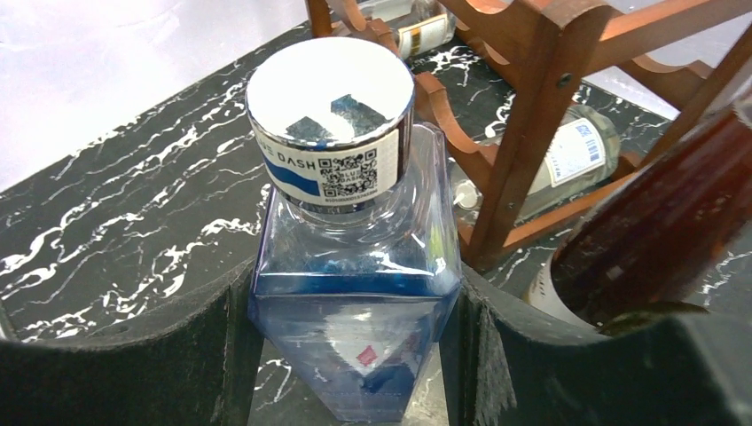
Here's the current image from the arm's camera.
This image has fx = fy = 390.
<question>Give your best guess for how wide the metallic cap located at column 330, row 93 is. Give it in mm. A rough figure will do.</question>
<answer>roughly 30 millimeters</answer>
